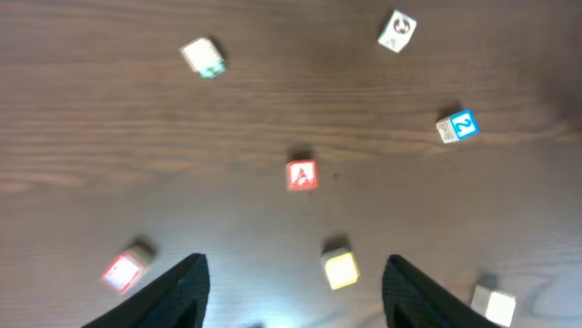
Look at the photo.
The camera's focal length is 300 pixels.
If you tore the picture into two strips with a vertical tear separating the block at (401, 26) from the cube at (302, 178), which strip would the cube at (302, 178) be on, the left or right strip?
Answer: left
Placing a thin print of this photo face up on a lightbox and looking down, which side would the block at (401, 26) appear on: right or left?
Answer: right
